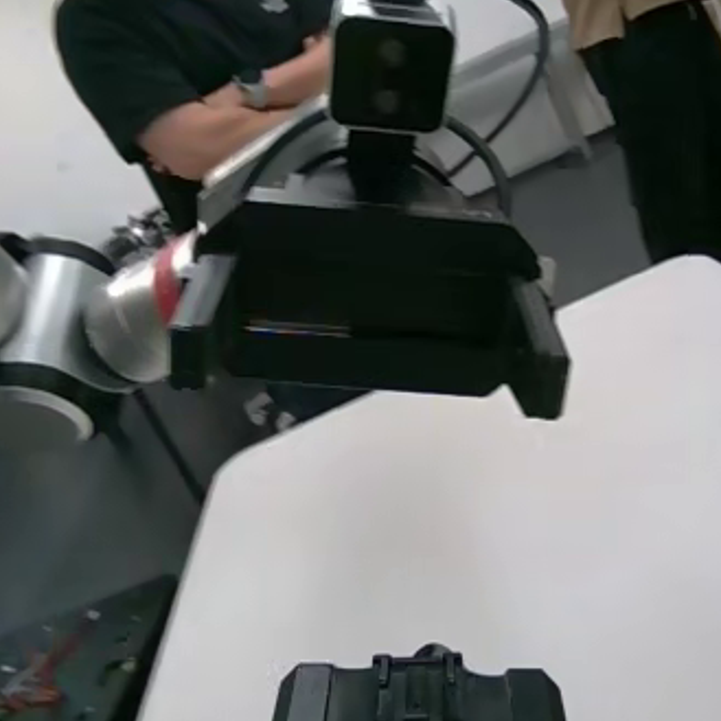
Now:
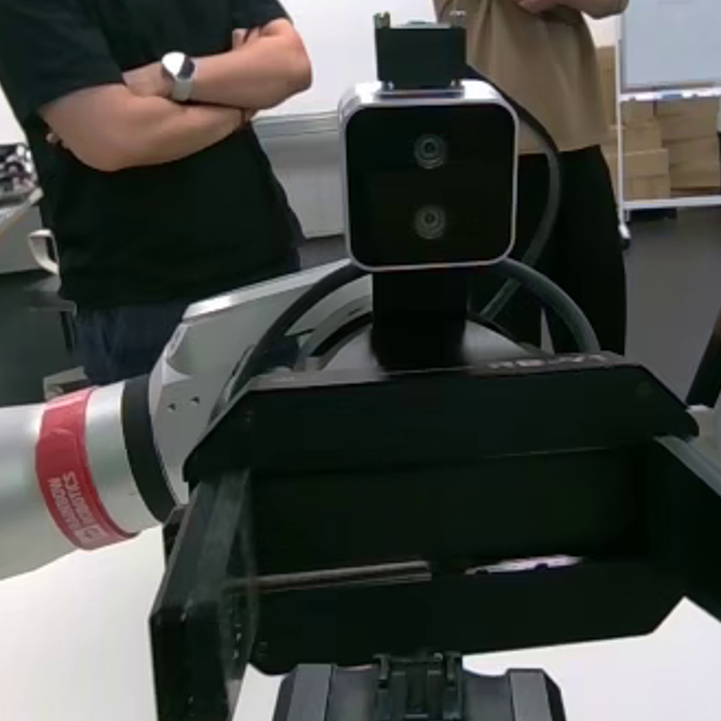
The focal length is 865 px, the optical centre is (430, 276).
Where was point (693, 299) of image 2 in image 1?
out of view
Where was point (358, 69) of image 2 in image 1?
hidden
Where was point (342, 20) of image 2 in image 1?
out of view
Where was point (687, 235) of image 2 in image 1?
out of view
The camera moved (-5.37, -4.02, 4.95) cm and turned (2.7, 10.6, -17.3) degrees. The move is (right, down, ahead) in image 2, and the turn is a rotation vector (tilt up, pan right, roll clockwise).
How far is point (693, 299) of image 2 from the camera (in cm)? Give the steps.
Match in image 1: out of view, so can't triangulate
Depth by eye ≈ 368.8 cm
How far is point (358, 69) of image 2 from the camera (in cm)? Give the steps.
Match in image 1: hidden, so can't triangulate
Depth by eye ≈ 471.3 cm
